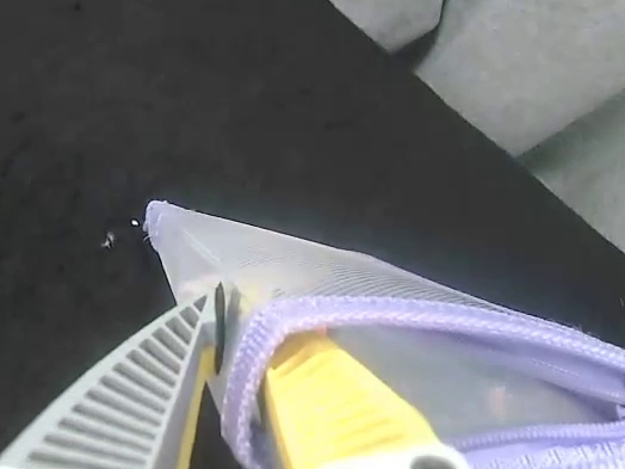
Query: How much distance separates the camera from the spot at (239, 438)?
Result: 11 centimetres
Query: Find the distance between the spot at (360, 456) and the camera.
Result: 9 centimetres
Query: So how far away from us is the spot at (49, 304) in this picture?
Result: 27 centimetres
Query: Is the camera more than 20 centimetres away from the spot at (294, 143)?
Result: yep
